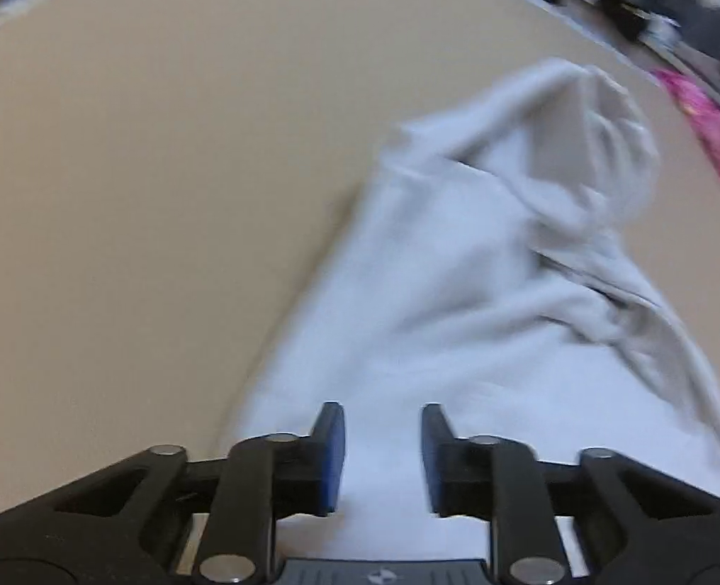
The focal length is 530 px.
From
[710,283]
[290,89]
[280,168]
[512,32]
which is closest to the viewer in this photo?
[280,168]

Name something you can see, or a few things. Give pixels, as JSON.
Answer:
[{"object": "crumpled white garment", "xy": [492, 281]}]

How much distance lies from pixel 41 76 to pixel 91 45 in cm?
7.1

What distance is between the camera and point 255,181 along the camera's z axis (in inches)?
15.05

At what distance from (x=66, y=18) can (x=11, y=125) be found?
0.594 ft

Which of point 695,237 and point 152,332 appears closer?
point 152,332

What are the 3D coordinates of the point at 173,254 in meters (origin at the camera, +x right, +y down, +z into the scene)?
(-0.116, -0.023, 0.313)

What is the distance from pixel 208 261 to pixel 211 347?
0.062 meters

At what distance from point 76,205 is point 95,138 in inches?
2.72

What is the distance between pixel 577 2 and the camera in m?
1.710

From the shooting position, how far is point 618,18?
1.708m

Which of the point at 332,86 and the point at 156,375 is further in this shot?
the point at 332,86

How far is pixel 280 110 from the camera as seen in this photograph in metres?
0.451

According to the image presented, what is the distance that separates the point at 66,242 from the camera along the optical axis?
284 mm

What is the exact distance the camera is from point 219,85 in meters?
0.439

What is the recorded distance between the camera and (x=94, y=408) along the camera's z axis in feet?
0.780

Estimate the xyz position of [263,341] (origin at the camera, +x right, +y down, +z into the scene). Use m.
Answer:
(-0.056, 0.028, 0.304)

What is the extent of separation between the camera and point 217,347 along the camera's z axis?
288 mm
